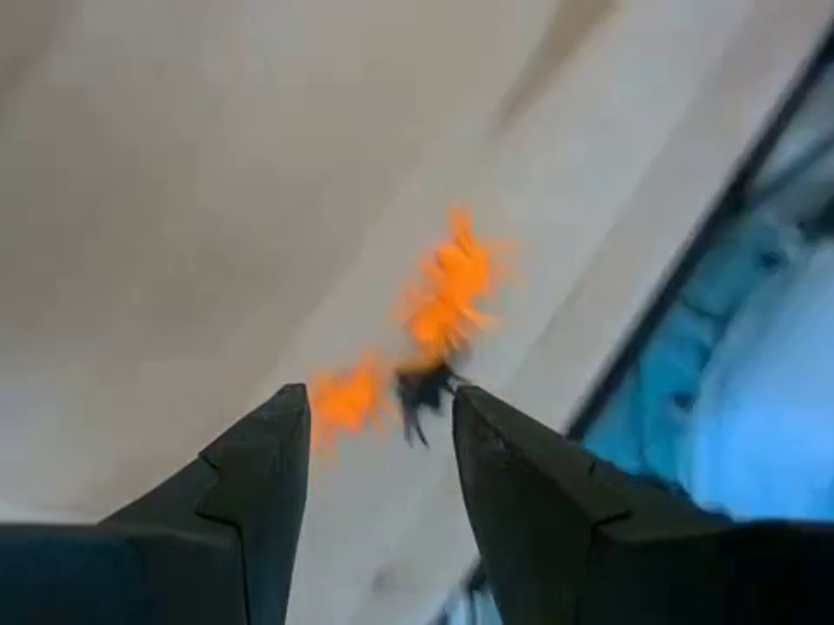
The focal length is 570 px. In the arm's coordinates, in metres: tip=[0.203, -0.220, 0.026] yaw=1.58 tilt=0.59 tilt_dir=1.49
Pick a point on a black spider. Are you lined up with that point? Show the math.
Black spider: pixel (421, 384)
Where the gripper would land: (290, 343)
Offset right in the picture ≈ 0.045 m
Offset up in the picture ≈ -0.026 m
Picture right, in the arm's axes = (cos(yaw), sin(yaw)) = (cos(1.58), sin(1.58)) = (-0.009, 1.000)
Picture up, in the arm's axes = (-sin(yaw), cos(yaw)) = (-1.000, -0.009)
Move = offset right × picture right + offset up × picture up = 0.045 × (-0.009, 1.000) + (-0.026) × (-1.000, -0.009) = (0.026, 0.045) m
Goal = tip + move = (0.203, -0.220) + (0.026, 0.045) = (0.229, -0.175) m
Distance to move = √(0.026² + 0.045²) = 0.052 m
Lined up (within 0.02 m)? 0.052 ≥ 0.02, so no
